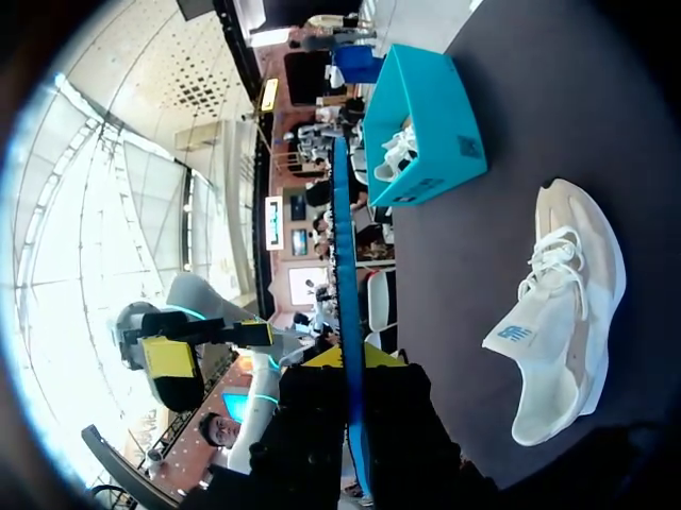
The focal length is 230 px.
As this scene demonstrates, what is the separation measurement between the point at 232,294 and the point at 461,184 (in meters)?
7.522

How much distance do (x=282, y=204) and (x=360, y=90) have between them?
4207 mm

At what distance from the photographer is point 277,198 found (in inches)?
268.98

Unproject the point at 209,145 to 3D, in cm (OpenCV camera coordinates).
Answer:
(-438.8, -349.3, 498.8)

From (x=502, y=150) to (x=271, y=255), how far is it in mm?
7381

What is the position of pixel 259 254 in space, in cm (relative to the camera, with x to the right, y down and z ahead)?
(-327.1, -23.3, 712.4)

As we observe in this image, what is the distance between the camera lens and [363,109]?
4131 mm

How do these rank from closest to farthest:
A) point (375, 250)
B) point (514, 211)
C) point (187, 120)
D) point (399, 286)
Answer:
point (514, 211)
point (399, 286)
point (375, 250)
point (187, 120)

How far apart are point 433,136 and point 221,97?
284.70 inches

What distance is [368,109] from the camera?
555mm

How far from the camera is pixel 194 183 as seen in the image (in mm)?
4969

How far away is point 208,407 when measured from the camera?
110.50 inches

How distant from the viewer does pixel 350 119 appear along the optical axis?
396.5 centimetres

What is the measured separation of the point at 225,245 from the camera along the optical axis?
619.2cm

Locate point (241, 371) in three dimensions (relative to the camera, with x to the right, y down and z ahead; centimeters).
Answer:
(-254.6, 245.2, 408.1)

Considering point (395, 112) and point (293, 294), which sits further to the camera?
point (293, 294)

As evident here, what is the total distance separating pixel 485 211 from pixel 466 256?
110 millimetres

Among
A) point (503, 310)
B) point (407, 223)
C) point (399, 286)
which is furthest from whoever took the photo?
point (399, 286)

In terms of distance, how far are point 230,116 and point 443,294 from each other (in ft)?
24.866

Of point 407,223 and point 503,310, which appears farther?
point 407,223

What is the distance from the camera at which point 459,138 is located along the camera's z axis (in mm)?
306

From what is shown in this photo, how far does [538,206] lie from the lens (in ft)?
0.581
